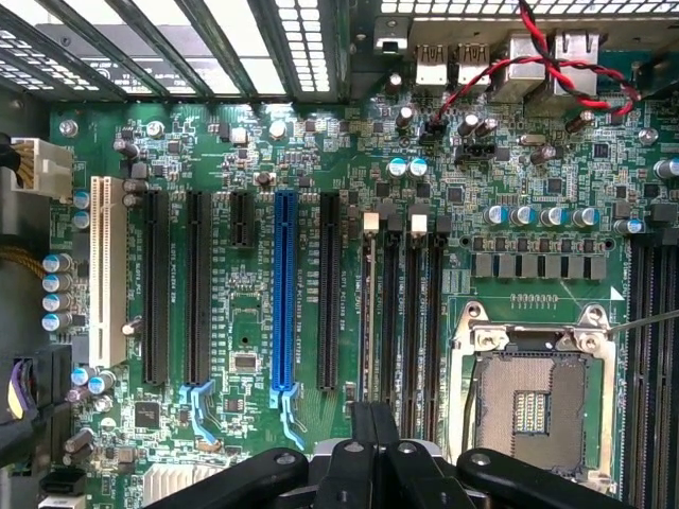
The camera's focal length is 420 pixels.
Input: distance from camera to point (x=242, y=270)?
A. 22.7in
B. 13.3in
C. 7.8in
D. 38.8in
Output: C
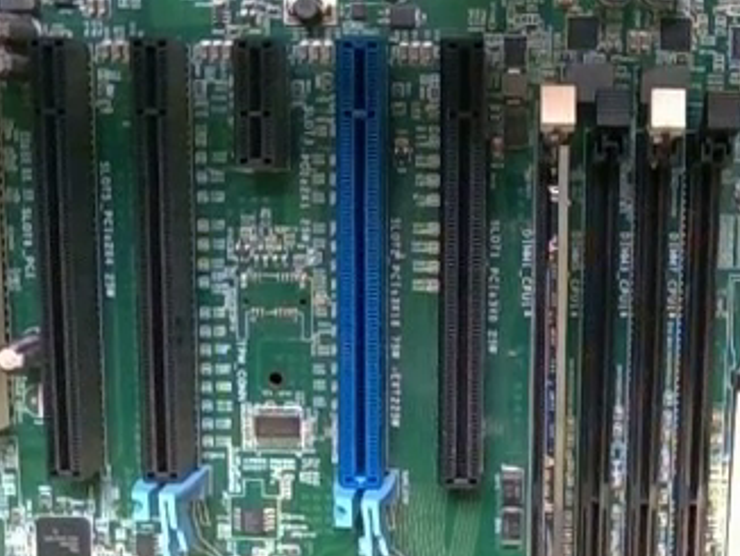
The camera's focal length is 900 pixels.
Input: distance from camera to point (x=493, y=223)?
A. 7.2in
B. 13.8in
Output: A
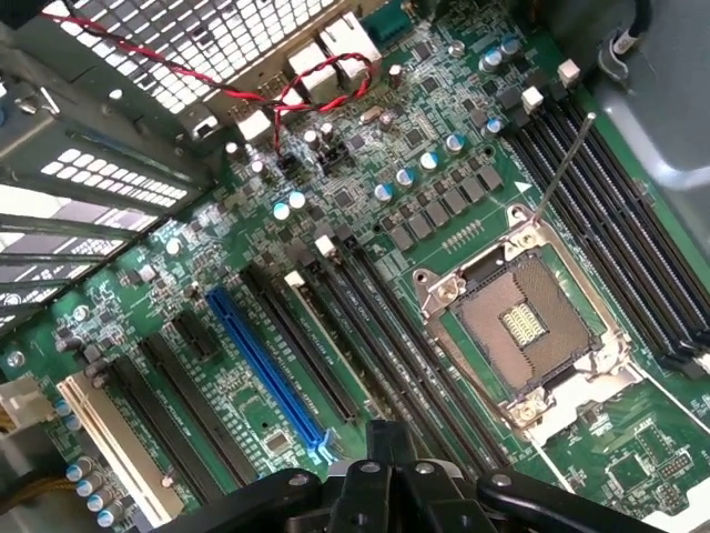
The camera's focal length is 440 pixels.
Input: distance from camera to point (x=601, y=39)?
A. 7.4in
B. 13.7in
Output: A
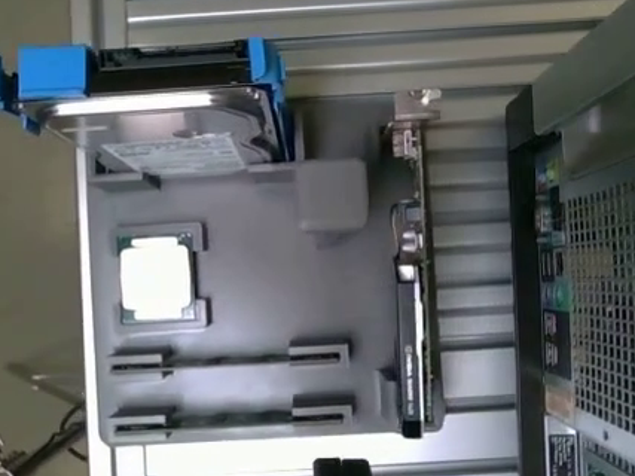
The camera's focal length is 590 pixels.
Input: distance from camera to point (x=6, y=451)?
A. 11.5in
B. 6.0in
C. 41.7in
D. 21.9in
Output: D
